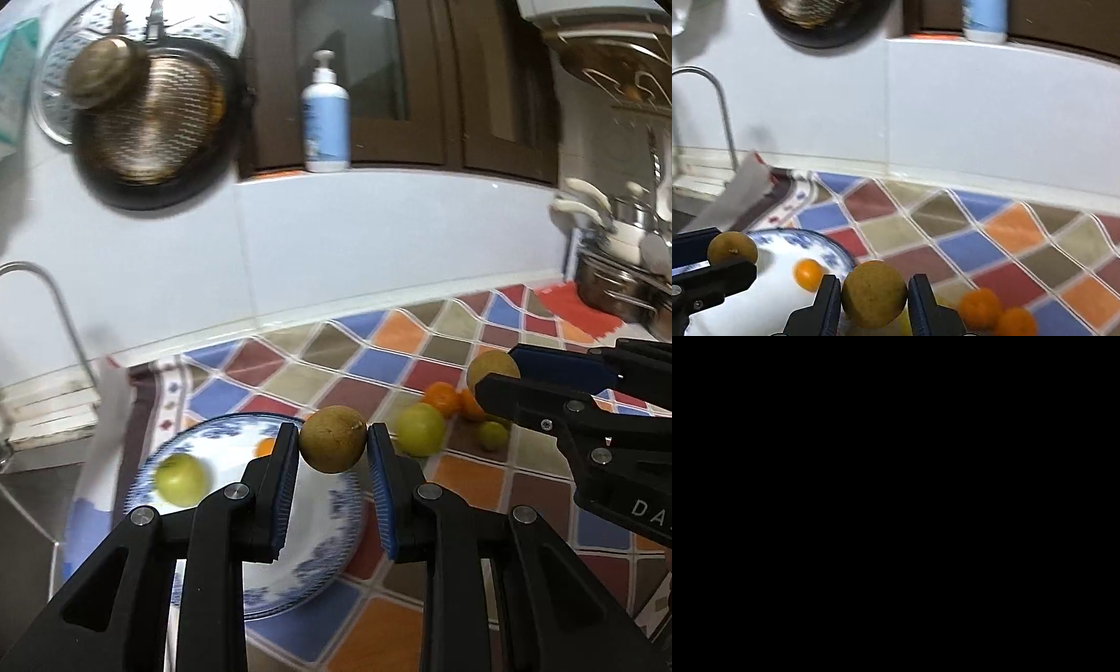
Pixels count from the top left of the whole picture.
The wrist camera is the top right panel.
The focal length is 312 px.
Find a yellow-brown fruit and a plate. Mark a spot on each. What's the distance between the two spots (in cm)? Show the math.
Yellow-brown fruit: pixel (875, 300), depth ≈ 11.1 cm
Plate: pixel (774, 285), depth ≈ 33.0 cm
Offset in the image plane ≈ 12.8 cm
Depth offset = 33.0 − 11.1 = 21.9 cm
Straight-line distance = √(offset in the image plane² + depth offset²) = √(12.8² + 21.9²) = 25.4 cm
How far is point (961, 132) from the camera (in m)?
0.417
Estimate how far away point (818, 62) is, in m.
0.433
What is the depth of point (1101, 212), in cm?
37.0
